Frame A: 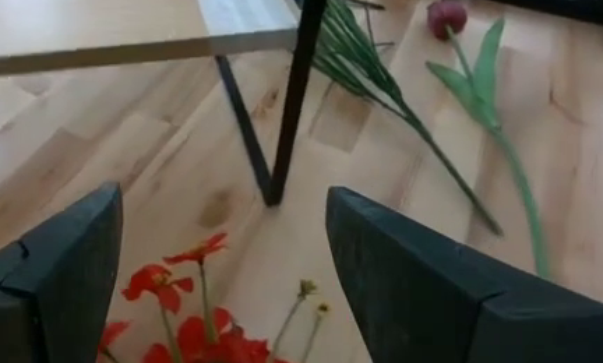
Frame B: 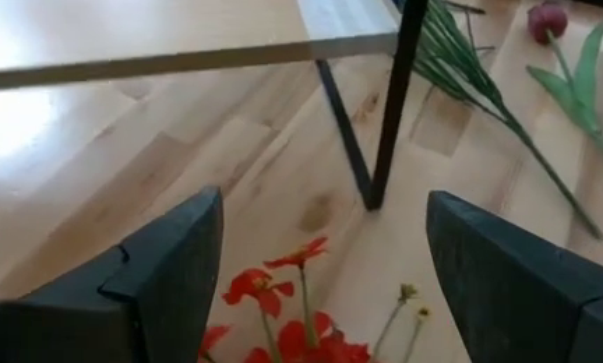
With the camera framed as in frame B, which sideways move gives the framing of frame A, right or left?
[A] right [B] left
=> A
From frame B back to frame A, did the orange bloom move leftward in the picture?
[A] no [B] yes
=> B
